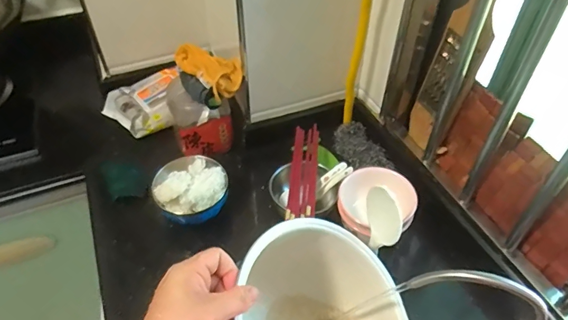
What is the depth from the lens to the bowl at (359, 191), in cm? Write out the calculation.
Opposite edges: (336, 204), (417, 204)
Real span across the view ≈ 12.6 cm
Span in the image = 417 - 336 = 81 px
Focal length ≈ 420 px
Distance = focal length · real span / span in the image = 420 · 12.6 / 81 = 65.3 cm
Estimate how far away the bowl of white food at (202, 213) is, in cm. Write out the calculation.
Opposite edges: (151, 189), (228, 189)
Real span across the view ≈ 12.9 cm
Span in the image = 228 - 151 = 77 px
Distance = focal length · real span / span in the image = 420 · 12.9 / 77 = 70.4 cm
